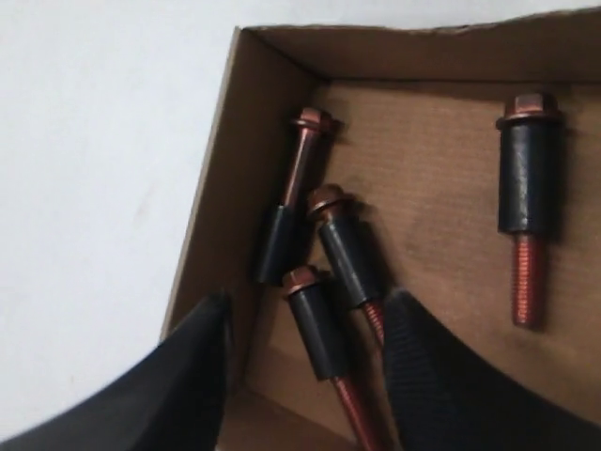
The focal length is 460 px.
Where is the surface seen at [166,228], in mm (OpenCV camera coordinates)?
(-81, 13, 266)

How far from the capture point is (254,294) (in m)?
0.22

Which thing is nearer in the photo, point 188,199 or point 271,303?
point 271,303

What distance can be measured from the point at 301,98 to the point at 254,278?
0.09 metres

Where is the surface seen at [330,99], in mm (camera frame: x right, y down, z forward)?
(11, -51, 219)

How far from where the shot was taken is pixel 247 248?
0.673 feet

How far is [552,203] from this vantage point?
15.8 cm

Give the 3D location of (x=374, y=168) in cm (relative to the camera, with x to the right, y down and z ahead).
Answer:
(3.0, -1.6, 20.3)

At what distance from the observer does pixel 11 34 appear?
0.41 metres

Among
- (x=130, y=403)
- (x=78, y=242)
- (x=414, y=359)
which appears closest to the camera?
(x=130, y=403)

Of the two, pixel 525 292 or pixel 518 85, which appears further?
pixel 518 85

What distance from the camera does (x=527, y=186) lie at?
0.516 feet

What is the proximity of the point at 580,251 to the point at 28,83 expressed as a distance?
1.327ft

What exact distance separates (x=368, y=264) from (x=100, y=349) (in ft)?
0.61

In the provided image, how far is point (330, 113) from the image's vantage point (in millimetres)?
217

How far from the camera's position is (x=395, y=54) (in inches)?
6.82

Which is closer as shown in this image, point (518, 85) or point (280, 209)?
point (518, 85)

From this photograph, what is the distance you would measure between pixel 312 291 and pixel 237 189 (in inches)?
2.09

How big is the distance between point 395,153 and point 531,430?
5.51 inches

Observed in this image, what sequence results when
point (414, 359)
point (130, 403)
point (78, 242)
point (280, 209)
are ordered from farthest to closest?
point (78, 242)
point (280, 209)
point (414, 359)
point (130, 403)

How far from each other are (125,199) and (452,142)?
0.662ft

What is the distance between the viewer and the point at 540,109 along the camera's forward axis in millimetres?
157

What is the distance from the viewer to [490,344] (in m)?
0.17
